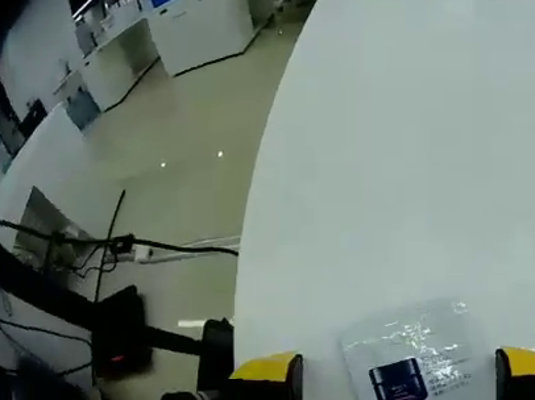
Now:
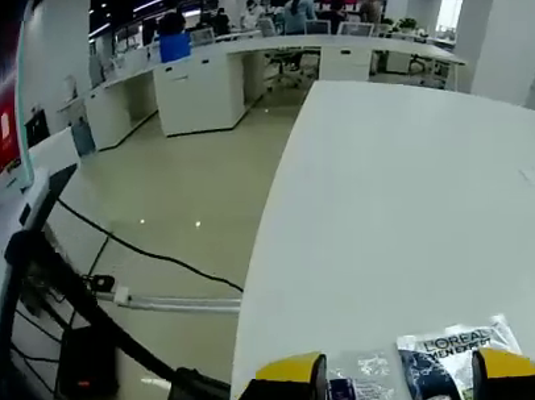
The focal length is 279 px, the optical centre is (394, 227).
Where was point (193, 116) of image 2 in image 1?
[197, 50]
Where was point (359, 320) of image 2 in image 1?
[450, 321]
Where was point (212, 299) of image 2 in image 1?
[233, 237]
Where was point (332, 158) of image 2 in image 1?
[367, 46]
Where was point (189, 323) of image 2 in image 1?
[210, 268]
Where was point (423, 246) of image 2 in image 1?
[531, 174]
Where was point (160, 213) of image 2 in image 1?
[171, 155]
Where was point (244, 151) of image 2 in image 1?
[257, 74]
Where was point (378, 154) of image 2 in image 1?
[432, 41]
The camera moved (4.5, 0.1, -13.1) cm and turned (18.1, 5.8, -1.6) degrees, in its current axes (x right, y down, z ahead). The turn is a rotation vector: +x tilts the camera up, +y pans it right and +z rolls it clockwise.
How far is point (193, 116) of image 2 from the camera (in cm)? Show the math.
Match in image 1: (197, 50)
Lens distortion: too large to triangulate
Estimated depth ≈ 170.2 cm
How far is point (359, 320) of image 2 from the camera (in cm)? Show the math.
Match in image 1: (450, 321)
Lens distortion: small
Corrected for the turn = (450, 321) rotated by (-18.1, -5.8, 1.6) degrees = (424, 434)
Disparity in y = 434 - 320 = 114 px
Pixels from centre = 434 - 227 = 207 px
Depth = (focal length · move down - pixels from centre · move ahead) / disparity = (279 · 0.1 - 207 · (-13.1)) / 114 = (27.9 - (-2711.7)) / 114 = 2739.6 / 114 = 24.0 cm
